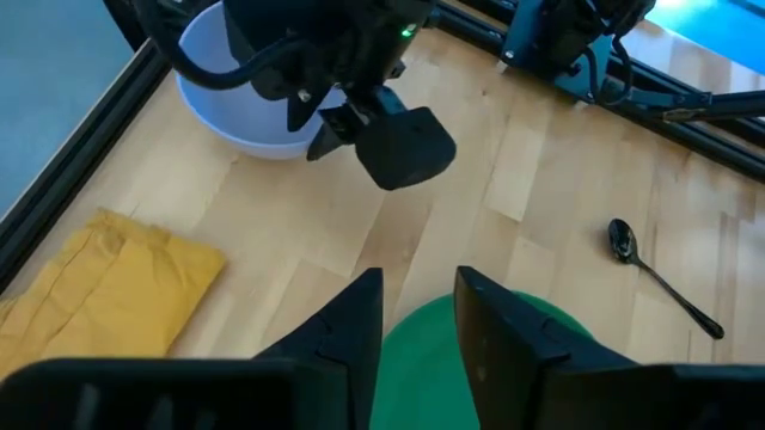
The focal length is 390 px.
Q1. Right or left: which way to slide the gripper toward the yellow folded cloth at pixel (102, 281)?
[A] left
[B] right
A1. [A]

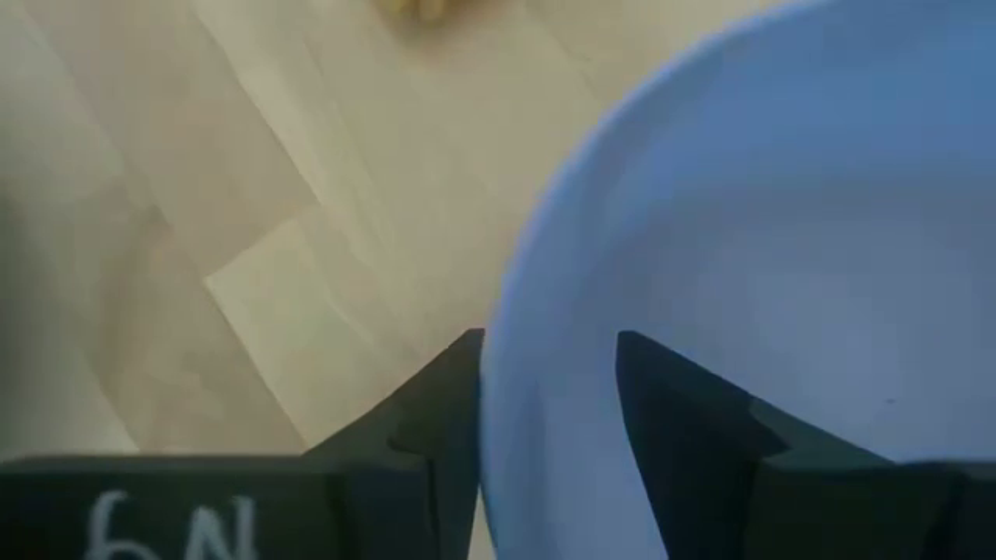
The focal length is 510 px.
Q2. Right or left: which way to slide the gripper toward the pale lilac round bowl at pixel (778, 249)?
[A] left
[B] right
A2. [B]

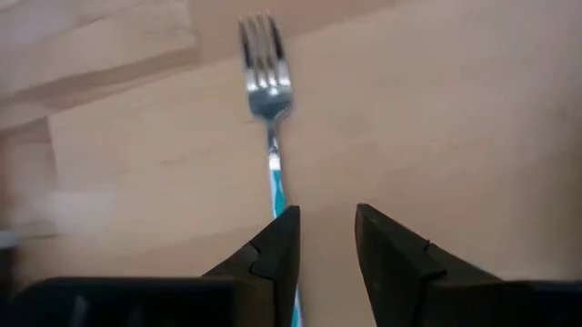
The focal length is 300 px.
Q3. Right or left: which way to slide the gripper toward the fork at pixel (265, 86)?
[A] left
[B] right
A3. [A]

